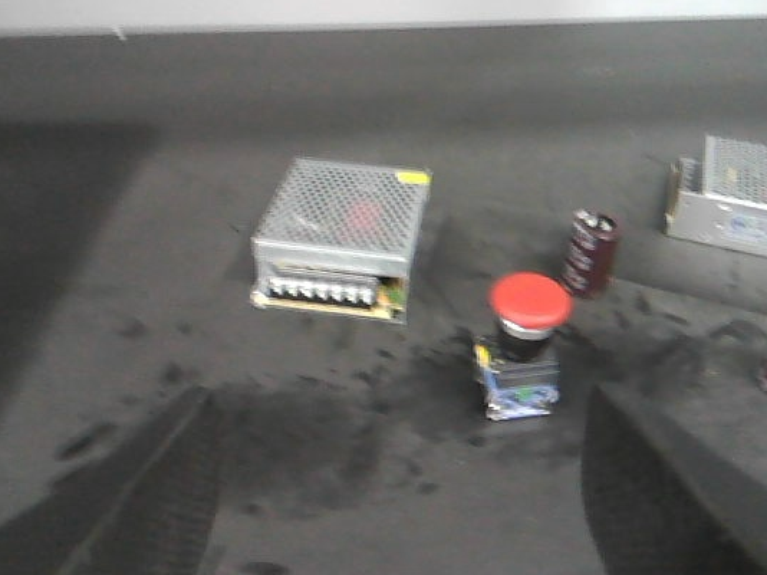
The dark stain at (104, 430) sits 31 cm from the gripper's fingertips.
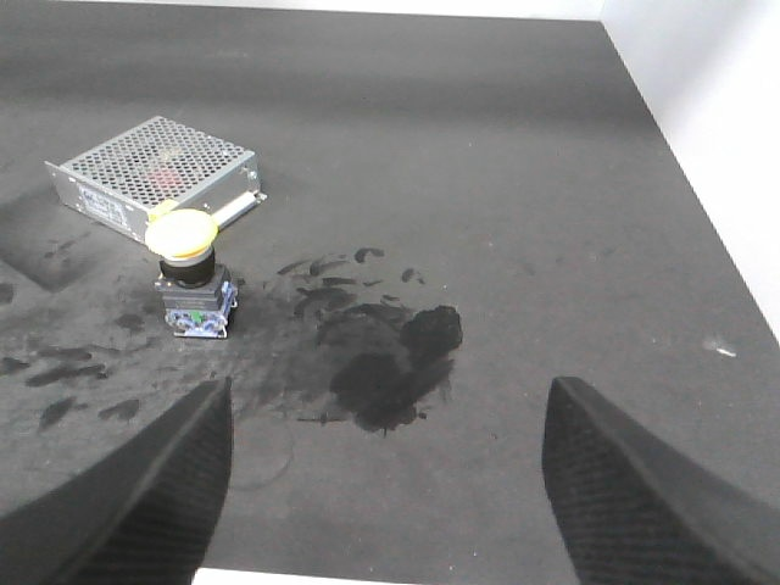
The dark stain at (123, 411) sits 27 cm from the gripper's fingertips.
